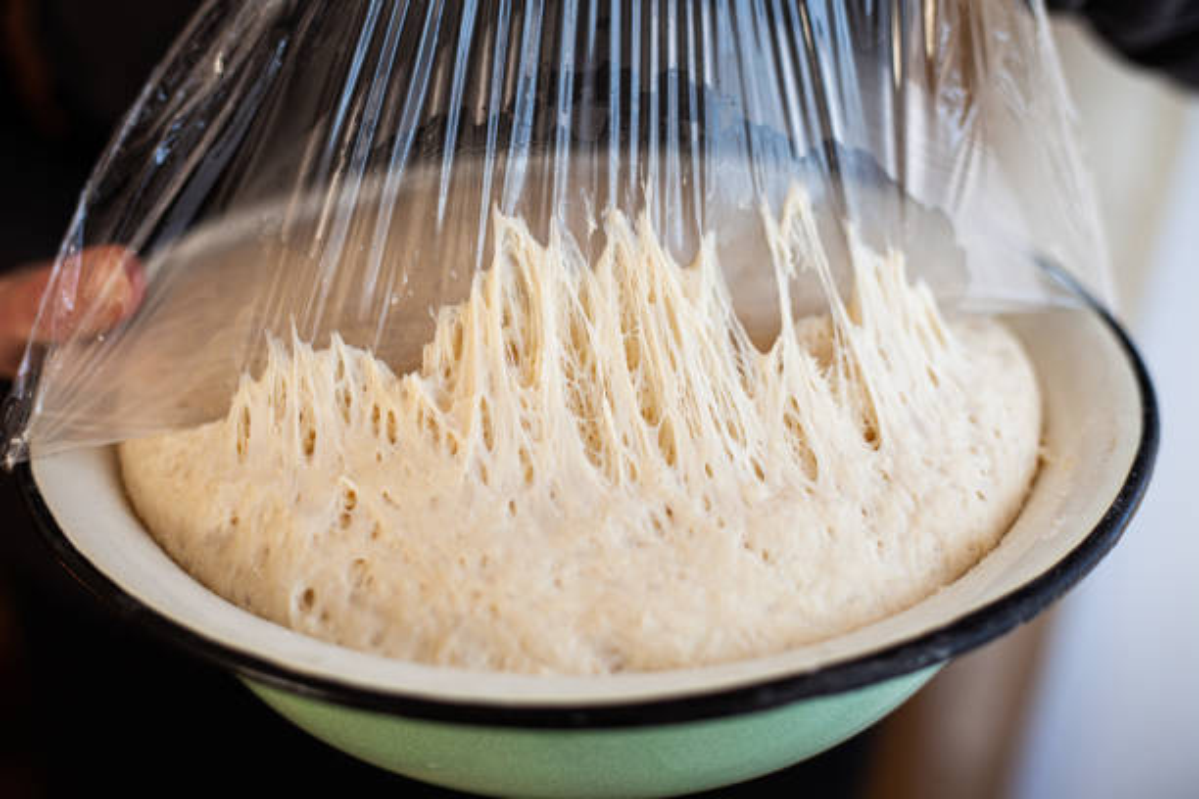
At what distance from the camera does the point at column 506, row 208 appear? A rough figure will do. 49 centimetres.
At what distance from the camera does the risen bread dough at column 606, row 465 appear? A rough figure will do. 48 centimetres.
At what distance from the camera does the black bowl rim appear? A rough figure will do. 40 centimetres.
